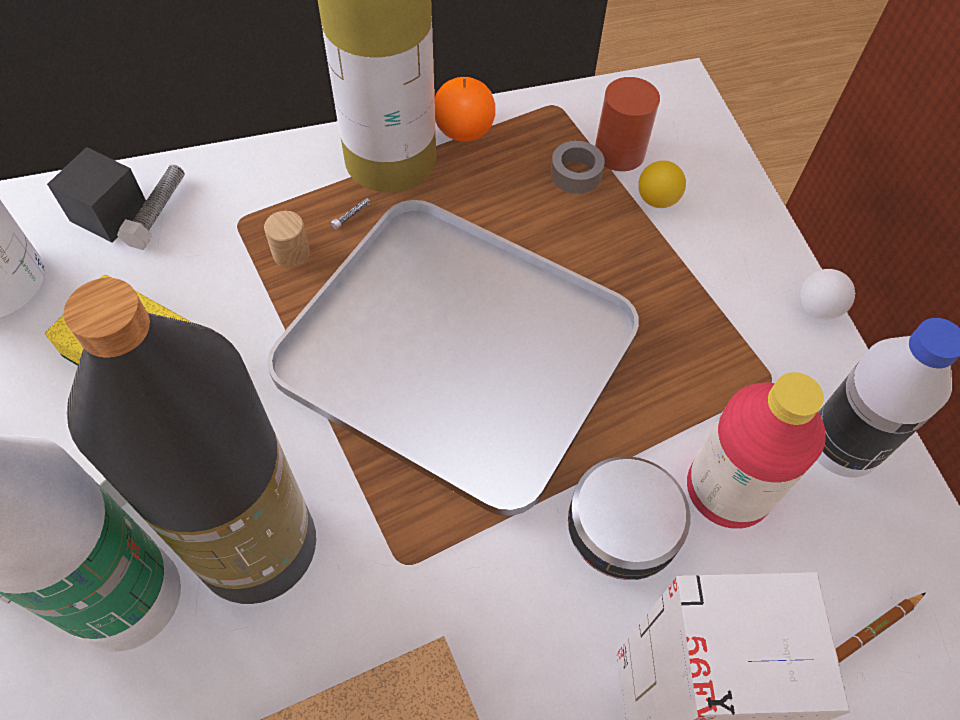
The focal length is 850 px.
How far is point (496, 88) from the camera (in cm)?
121.1
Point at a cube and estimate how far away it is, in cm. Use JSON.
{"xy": [97, 193], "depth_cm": 72.1}
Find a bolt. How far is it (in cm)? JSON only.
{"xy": [151, 209], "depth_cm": 75.4}
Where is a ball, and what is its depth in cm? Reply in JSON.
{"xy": [827, 294], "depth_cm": 69.9}
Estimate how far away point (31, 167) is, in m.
1.113
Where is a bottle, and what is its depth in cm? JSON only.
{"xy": [186, 443], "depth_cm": 39.6}
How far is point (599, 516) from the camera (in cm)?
60.1
